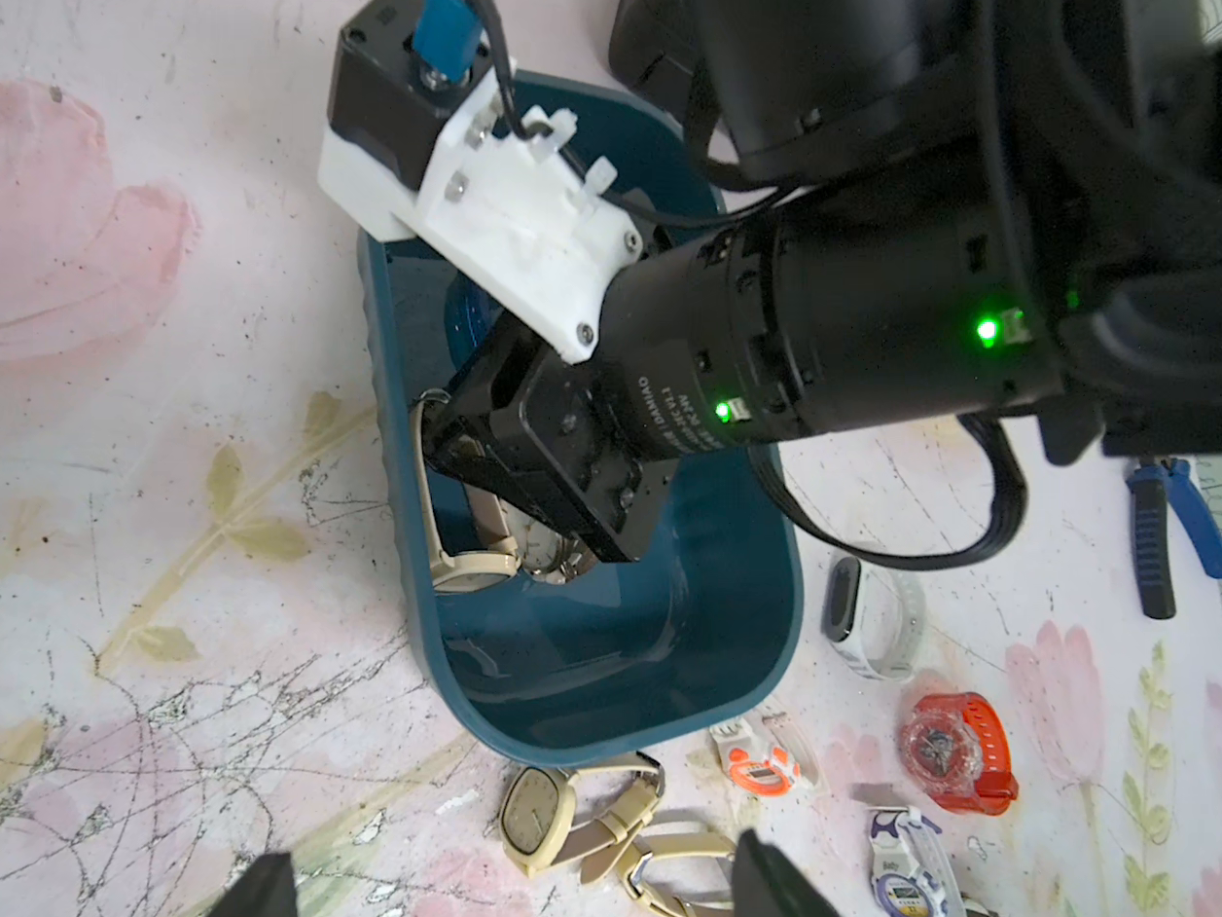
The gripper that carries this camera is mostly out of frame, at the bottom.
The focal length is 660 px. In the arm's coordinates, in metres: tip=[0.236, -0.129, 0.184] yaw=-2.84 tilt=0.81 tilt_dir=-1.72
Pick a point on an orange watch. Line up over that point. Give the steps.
Orange watch: pixel (952, 753)
Going straight down, the gripper lands at: (330, 768)
Offset right in the picture ≈ 0.317 m
Offset up in the picture ≈ -0.004 m
Picture right, in the arm's axes = (cos(yaw), sin(yaw)) = (cos(-2.84), sin(-2.84)) = (-0.955, -0.297)
Picture up, in the arm's axes = (-sin(yaw), cos(yaw)) = (0.297, -0.955)
Move = offset right × picture right + offset up × picture up = 0.317 × (-0.955, -0.297) + (-0.004) × (0.297, -0.955) = (-0.304, -0.090) m
Target = tip + move = (0.236, -0.129) + (-0.304, -0.090) = (-0.068, -0.219) m
Length of the move = √((-0.304)² + (-0.090)²) = 0.317 m
Lined up to begin with (within 0.02 m)? 0.317 ≥ 0.02, so no
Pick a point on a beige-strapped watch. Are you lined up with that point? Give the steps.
Beige-strapped watch: pixel (470, 568)
Going straight down, the gripper lands at: (330, 768)
Offset right in the picture ≈ 0.040 m
Offset up in the picture ≈ 0.069 m
Picture right, in the arm's axes = (cos(yaw), sin(yaw)) = (cos(-2.84), sin(-2.84)) = (-0.955, -0.297)
Picture up, in the arm's axes = (-sin(yaw), cos(yaw)) = (0.297, -0.955)
Move = offset right × picture right + offset up × picture up = 0.040 × (-0.955, -0.297) + 0.069 × (0.297, -0.955) = (-0.018, -0.078) m
Target = tip + move = (0.236, -0.129) + (-0.018, -0.078) = (0.218, -0.207) m
Length of the move = √((-0.018)² + (-0.078)²) = 0.080 m
Lined up (within 0.02 m)? 0.080 ≥ 0.02, so no
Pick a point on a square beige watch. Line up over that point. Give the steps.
Square beige watch: pixel (531, 818)
Going straight down, the gripper lands at: (330, 768)
Offset right in the picture ≈ 0.074 m
Offset up in the picture ≈ -0.018 m
Picture right, in the arm's axes = (cos(yaw), sin(yaw)) = (cos(-2.84), sin(-2.84)) = (-0.955, -0.297)
Picture up, in the arm's axes = (-sin(yaw), cos(yaw)) = (0.297, -0.955)
Move = offset right × picture right + offset up × picture up = 0.074 × (-0.955, -0.297) + (-0.018) × (0.297, -0.955) = (-0.076, -0.005) m
Target = tip + move = (0.236, -0.129) + (-0.076, -0.005) = (0.160, -0.134) m
Length of the move = √((-0.076)² + (-0.005)²) = 0.076 m
Lined up to begin with (within 0.02 m)? 0.076 ≥ 0.02, so no
